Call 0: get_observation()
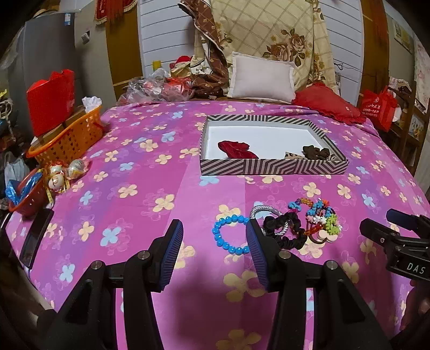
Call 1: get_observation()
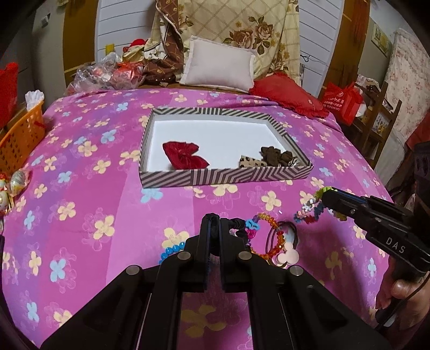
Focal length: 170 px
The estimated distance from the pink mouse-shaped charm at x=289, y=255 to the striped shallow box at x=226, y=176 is 0.155 m.
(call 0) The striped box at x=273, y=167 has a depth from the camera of 0.292 m.
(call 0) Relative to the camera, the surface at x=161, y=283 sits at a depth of 0.065 m.
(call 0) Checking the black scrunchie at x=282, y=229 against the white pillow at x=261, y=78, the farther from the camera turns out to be the white pillow.
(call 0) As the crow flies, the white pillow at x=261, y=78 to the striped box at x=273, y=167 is 0.792 m.
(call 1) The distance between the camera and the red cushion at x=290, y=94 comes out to 0.658 m.
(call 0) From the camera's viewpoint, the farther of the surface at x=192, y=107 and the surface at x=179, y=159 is the surface at x=192, y=107.
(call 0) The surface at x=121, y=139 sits 0.462 m from the camera.
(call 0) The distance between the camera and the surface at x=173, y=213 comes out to 0.248 m.
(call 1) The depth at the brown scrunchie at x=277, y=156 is 0.307 m.
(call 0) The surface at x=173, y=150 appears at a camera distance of 0.386 m.
